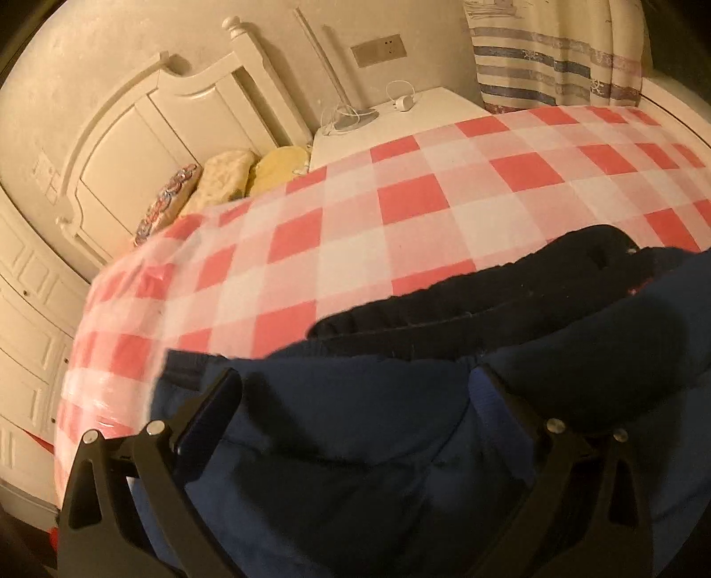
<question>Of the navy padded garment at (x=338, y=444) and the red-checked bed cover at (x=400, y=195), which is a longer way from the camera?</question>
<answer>red-checked bed cover</answer>
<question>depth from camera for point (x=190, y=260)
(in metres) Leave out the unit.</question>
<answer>0.330</answer>
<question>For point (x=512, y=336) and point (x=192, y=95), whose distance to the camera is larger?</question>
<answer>point (x=192, y=95)</answer>
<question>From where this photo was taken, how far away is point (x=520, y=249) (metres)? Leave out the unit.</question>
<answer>0.158</answer>
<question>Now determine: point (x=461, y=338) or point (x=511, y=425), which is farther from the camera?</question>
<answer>point (x=461, y=338)</answer>
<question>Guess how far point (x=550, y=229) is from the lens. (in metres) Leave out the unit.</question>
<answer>0.155</answer>
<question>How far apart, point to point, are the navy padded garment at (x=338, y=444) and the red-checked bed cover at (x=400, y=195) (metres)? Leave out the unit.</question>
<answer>0.206</answer>
